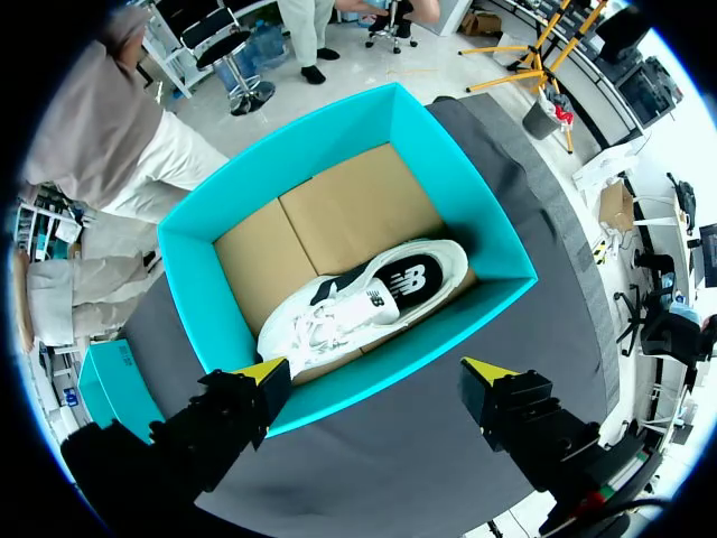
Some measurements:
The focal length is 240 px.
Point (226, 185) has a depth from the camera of 24.1 cm.
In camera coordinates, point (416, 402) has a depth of 33.9 cm.
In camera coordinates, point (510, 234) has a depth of 22.4 cm.
